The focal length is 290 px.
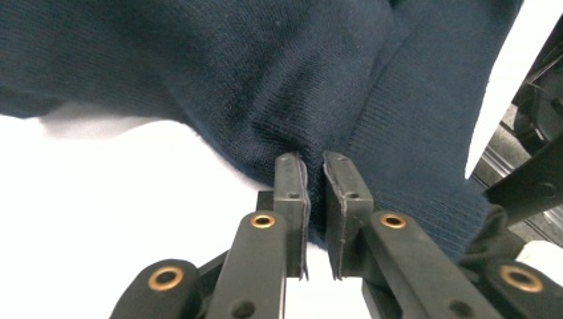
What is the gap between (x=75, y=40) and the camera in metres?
0.106

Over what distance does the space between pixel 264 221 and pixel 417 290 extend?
1.48 inches

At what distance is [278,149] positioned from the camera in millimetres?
118

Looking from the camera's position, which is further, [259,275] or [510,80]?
[510,80]

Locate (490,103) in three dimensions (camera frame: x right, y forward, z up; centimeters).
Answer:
(15.7, 21.5, 4.3)

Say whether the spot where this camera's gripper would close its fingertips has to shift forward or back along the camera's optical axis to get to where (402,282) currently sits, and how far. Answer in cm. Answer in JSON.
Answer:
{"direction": "back", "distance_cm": 6.1}

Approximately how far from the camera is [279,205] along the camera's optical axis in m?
0.078

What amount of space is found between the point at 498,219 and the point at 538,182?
191 millimetres

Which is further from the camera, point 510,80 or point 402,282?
point 510,80

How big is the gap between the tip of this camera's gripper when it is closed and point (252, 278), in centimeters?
6.2

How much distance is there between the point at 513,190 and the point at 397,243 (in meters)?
0.494

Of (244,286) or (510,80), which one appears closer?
(244,286)

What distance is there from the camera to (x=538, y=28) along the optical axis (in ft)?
0.927

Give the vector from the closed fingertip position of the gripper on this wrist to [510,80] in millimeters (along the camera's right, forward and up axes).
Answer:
(178, 121, 72)

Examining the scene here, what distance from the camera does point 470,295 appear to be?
0.049 metres

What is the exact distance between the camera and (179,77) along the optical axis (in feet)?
0.379

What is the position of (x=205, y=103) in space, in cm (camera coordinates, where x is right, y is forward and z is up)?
(-3.2, 11.8, 2.3)

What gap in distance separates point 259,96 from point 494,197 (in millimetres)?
498

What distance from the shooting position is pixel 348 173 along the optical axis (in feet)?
0.294

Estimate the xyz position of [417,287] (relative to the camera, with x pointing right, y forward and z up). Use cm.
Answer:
(2.3, 4.9, -2.2)

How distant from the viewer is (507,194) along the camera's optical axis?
0.440 m

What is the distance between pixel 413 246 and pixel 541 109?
32.19 inches

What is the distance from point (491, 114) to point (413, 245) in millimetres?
203

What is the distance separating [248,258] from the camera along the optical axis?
0.060m
